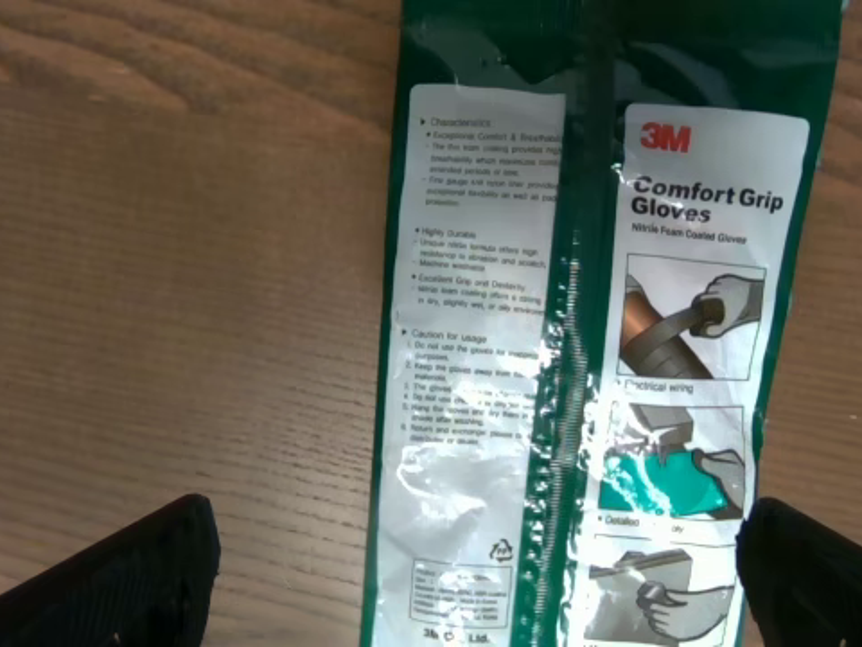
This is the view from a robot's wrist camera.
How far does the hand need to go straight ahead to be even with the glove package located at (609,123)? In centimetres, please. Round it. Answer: 12 centimetres
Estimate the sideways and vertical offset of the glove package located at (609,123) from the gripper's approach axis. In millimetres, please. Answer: right 43 millimetres and up 49 millimetres
